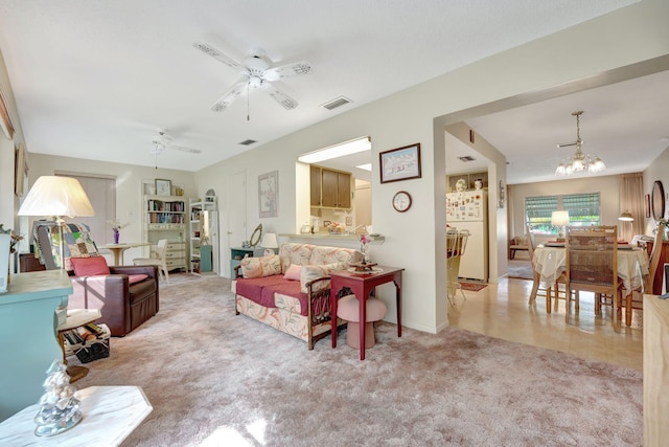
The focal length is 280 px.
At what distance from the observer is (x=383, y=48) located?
2.31 metres

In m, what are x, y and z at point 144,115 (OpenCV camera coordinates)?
(-2.41, -1.37, 3.61)

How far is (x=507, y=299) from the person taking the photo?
4055 mm

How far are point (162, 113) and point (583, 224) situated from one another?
425 inches

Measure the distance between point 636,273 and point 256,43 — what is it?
430 cm

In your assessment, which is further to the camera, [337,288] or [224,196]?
[224,196]

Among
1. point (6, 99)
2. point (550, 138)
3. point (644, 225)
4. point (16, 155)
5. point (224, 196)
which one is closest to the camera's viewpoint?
point (6, 99)

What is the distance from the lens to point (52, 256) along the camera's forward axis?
121 inches

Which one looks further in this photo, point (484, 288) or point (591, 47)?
point (484, 288)

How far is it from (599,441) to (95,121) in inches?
224

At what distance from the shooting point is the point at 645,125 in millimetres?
3990

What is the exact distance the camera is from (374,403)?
1754mm

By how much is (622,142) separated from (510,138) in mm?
2082

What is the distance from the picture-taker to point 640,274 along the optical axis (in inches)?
117

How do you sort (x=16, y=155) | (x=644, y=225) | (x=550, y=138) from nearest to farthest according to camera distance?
(x=16, y=155) < (x=550, y=138) < (x=644, y=225)

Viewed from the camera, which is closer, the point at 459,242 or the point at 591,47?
the point at 591,47

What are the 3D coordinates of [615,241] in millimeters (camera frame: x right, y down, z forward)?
(2956, 187, 2986)

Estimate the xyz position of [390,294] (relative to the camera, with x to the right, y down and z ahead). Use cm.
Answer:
(63, 80, 320)

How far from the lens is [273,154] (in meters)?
4.73

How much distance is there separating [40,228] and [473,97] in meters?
4.63

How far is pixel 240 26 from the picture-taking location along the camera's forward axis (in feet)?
6.63

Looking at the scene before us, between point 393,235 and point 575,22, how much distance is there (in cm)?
221

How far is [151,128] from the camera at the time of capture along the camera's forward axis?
407cm
